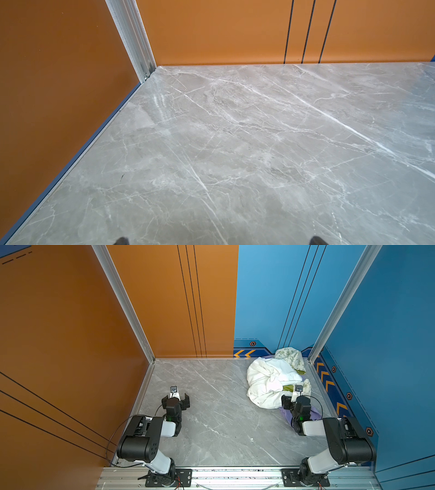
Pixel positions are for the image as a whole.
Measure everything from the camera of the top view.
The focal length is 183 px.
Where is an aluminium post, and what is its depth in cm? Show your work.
Position in the image: (131, 27)
Opposite edges: (119, 33), (142, 23)
Apparent size = sqrt((142 - 119)^2 + (33 - 23)^2) = 25 px
True size ≈ 5.5 cm
Depth = focal length * true size / apparent size = 183 * 5.5 / 25 = 40.3 cm
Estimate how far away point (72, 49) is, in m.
0.302
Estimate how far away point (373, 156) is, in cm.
20.8
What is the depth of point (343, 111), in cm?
26.2
